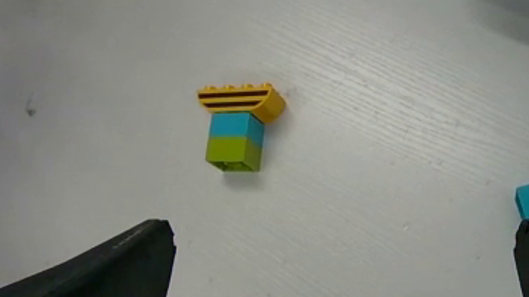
Question: gripper needs to line up with the small cyan-blue plastic toy brick seen at column 226, row 124 — move left or right?
Answer: Left.

Question: As seen in the frame, on which horizontal side of the green brick seen at column 226, row 153 are the fingertips?
Answer: Right.

